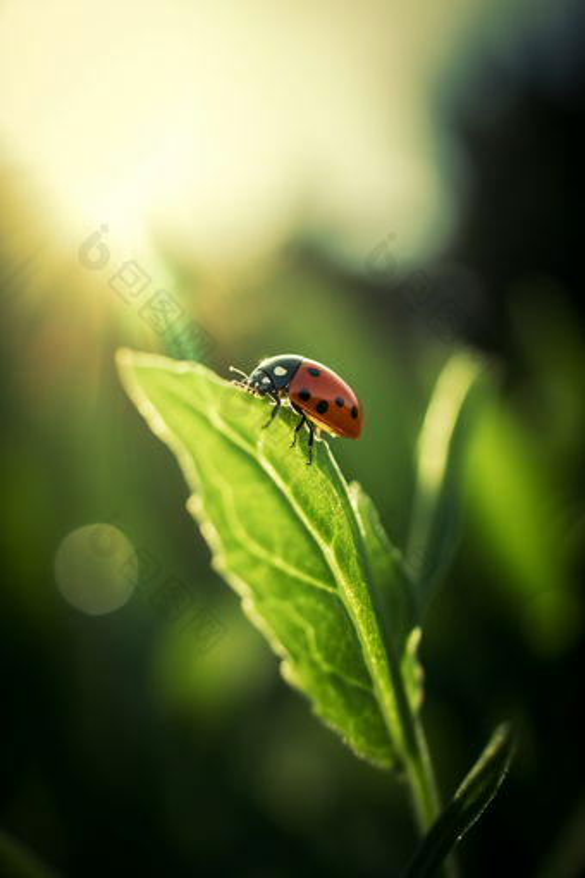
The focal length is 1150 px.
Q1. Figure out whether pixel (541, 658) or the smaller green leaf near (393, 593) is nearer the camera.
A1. The smaller green leaf near (393, 593), it seems.

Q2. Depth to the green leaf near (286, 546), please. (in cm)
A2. About 6.0 cm from the camera.

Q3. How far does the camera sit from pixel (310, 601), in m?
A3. Maybe 0.061 m.

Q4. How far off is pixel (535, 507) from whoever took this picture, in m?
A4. It's about 0.091 m away.

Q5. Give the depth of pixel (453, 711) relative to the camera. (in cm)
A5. The depth is 8.5 cm.

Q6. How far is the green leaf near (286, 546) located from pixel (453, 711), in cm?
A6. 3.2 cm or so.

